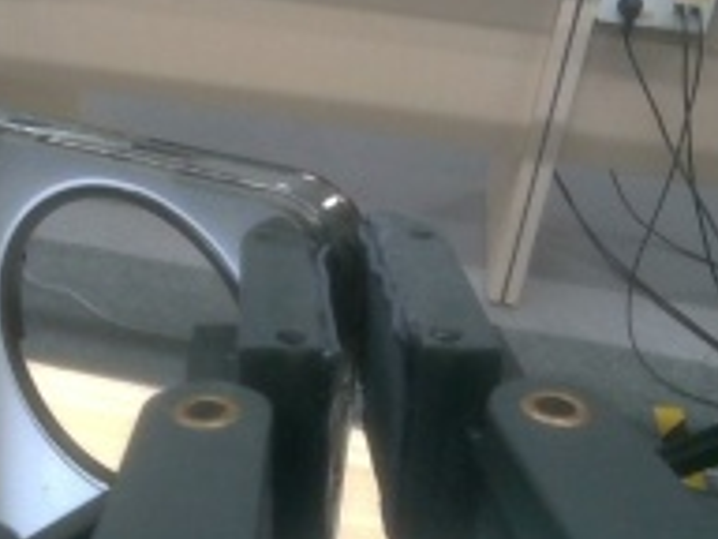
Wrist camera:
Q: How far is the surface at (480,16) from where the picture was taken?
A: about 1.40 m
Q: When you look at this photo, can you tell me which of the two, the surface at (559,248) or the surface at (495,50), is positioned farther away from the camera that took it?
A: the surface at (559,248)
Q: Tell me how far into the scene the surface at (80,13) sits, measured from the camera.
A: about 1.49 m
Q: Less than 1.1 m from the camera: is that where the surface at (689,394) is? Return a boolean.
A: false
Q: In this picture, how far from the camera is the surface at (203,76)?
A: about 1.53 m
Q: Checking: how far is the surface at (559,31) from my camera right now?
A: about 1.39 m
